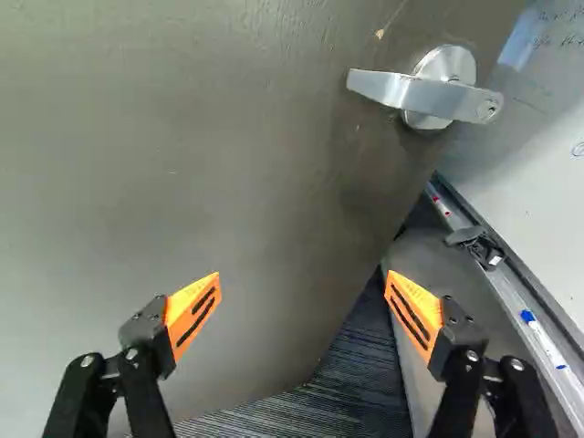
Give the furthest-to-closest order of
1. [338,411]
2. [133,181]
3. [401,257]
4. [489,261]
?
1. [401,257]
2. [338,411]
3. [489,261]
4. [133,181]

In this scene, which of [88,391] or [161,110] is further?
[161,110]

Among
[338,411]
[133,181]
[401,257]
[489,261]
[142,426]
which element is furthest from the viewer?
[401,257]

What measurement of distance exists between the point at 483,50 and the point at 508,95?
2.341 ft

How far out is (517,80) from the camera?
2.182 ft

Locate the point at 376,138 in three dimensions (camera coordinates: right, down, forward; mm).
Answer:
(94, -110, 265)

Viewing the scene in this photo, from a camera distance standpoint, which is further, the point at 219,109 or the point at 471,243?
the point at 471,243

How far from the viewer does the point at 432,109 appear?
17.8 cm

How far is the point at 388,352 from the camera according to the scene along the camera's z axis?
1.044 m

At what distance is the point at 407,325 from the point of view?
149 millimetres

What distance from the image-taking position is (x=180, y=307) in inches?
5.13

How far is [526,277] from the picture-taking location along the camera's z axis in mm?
504

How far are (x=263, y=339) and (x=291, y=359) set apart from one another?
198mm

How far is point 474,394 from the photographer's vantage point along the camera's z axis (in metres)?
0.087

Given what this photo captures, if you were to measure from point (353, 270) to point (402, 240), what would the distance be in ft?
3.814

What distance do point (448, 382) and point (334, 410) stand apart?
3.195 feet

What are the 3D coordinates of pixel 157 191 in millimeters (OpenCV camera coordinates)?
(-151, -39, 229)

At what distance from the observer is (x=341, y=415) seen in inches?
32.26

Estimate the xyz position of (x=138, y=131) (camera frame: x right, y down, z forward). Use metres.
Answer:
(-0.144, -0.086, 0.191)

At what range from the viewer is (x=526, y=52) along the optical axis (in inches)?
25.55

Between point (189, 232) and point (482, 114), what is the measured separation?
332mm

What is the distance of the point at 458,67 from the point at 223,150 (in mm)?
259

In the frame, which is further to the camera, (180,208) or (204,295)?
(180,208)
